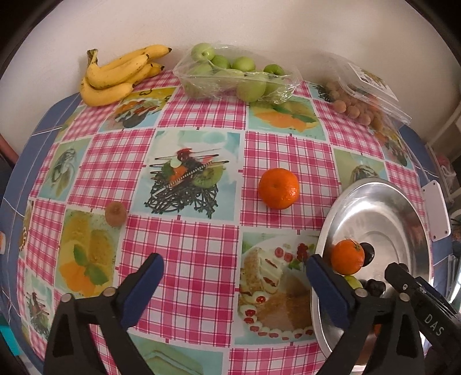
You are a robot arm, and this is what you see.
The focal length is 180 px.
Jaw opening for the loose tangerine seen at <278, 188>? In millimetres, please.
40
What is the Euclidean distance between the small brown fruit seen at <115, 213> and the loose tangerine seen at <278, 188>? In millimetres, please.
161
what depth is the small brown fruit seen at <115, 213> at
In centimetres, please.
15.0
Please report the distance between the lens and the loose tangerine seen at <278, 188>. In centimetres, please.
15.3
